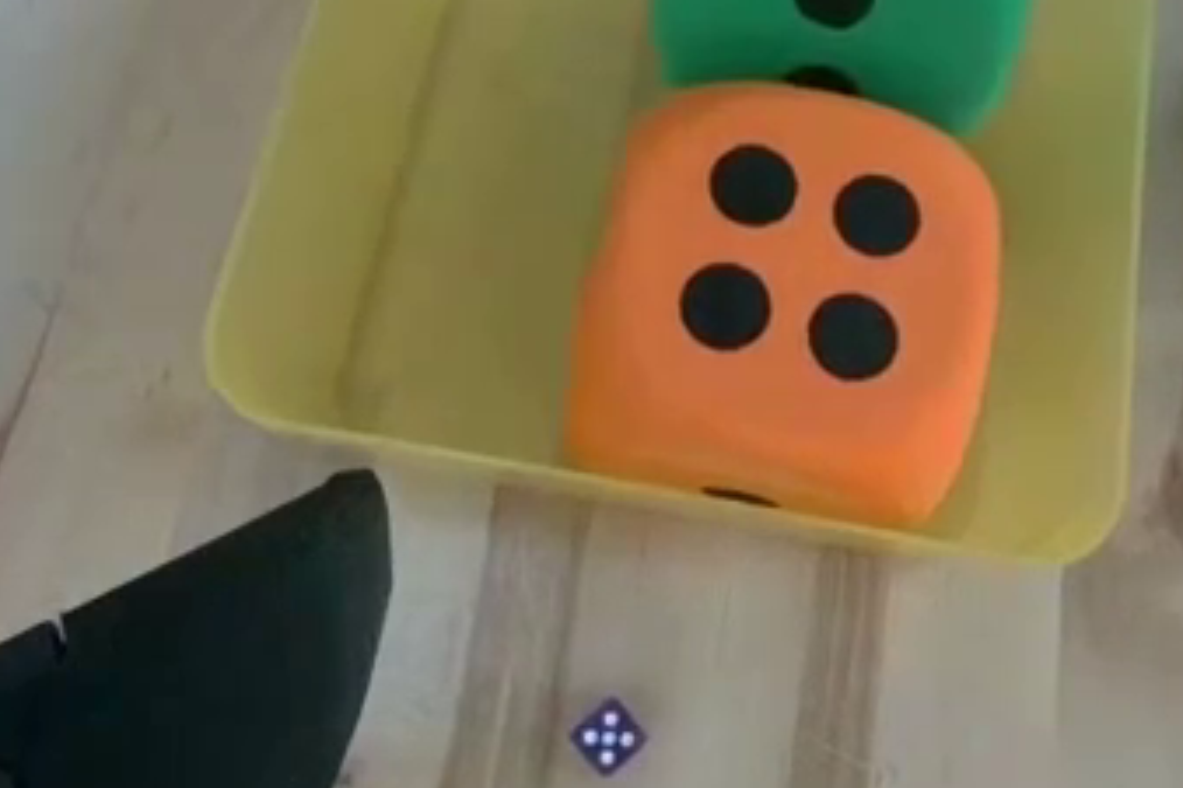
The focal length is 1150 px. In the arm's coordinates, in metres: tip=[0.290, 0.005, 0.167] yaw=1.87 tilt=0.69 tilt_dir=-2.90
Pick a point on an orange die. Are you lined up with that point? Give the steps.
Orange die: at (782, 295)
Spot straight below the gripper: (735, 660)
Error right in the image ≈ 0.005 m
Error up in the image ≈ 0.062 m
Image right, in the arm's axes = (cos(yaw), sin(yaw)) = (cos(1.87), sin(1.87)) = (-0.295, 0.956)
Image up, in the arm's axes = (-sin(yaw), cos(yaw)) = (-0.956, -0.295)
Move = error right × image right + error up × image up = 0.005 × (-0.295, 0.956) + 0.062 × (-0.956, -0.295) = (-0.061, -0.014) m
New position = tip + move = (0.290, 0.005) + (-0.061, -0.014) = (0.229, -0.009) m
Distance to move = √((-0.061)² + (-0.014)²) = 0.063 m
Lined up (within 0.02 m)? 0.063 ≥ 0.02, so no
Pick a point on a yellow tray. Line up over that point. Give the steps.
Yellow tray: at (463, 138)
Spot straight below the gripper: (735, 660)
Error right in the image ≈ -0.074 m
Error up in the image ≈ 0.136 m
Image right, in the arm's axes = (cos(yaw), sin(yaw)) = (cos(1.87), sin(1.87)) = (-0.295, 0.956)
Image up, in the arm's axes = (-sin(yaw), cos(yaw)) = (-0.956, -0.295)
Move = error right × image right + error up × image up = -0.074 × (-0.295, 0.956) + 0.136 × (-0.956, -0.295) = (-0.108, -0.111) m
New position = tip + move = (0.290, 0.005) + (-0.108, -0.111) = (0.182, -0.106) m
Distance to move = √((-0.108)² + (-0.111)²) = 0.155 m
Already lined up (within 0.02 m)? 0.155 ≥ 0.02, so no
